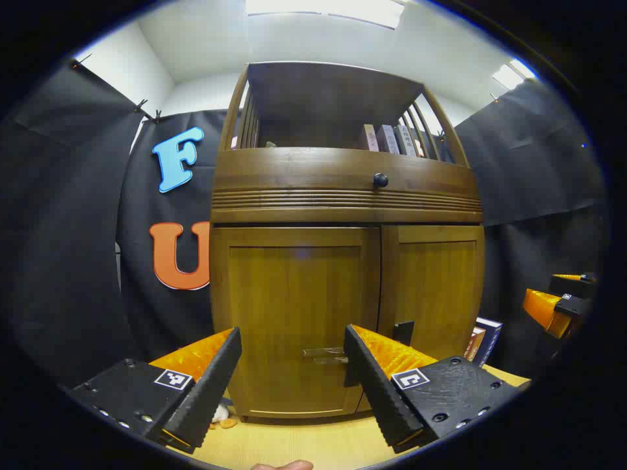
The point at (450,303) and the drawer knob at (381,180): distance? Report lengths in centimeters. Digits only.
31.7
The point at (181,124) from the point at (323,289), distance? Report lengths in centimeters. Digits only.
106.9
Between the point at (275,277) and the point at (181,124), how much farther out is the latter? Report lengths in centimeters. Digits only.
43.1
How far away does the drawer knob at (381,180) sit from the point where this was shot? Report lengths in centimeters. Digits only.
33.8
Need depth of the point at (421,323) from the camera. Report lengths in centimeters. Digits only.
33.3
